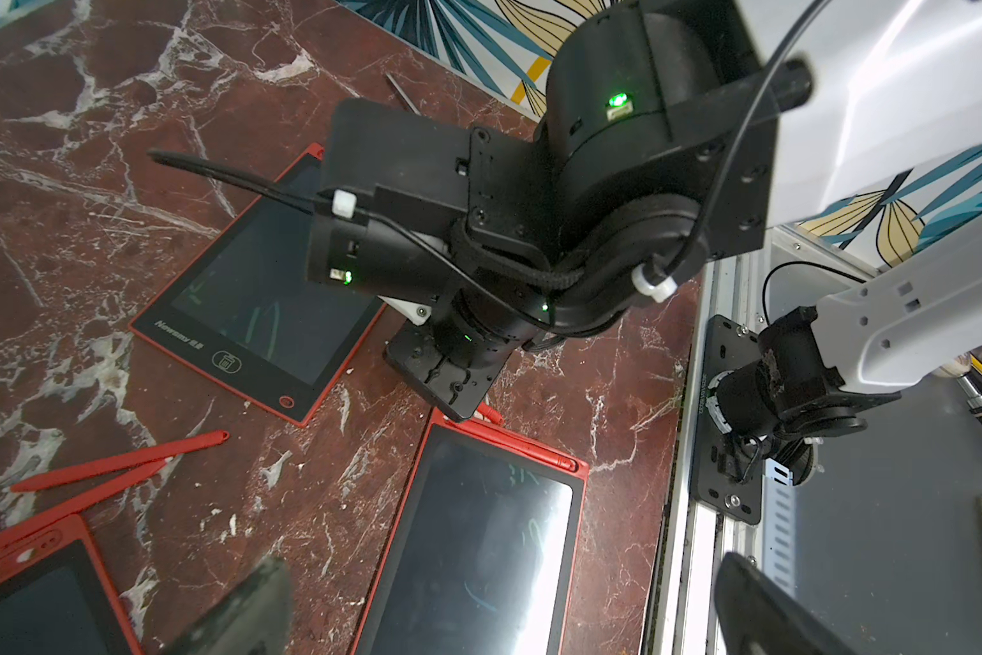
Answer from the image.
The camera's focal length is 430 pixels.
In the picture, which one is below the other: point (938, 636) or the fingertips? Point (938, 636)
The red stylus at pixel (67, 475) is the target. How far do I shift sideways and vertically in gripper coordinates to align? 274 mm left, 112 mm down
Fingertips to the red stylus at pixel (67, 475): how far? Approx. 328 mm
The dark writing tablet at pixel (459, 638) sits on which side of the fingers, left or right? Left
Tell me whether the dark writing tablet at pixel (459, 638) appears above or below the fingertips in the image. Below
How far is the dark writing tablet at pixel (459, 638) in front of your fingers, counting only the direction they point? Approx. 113 mm
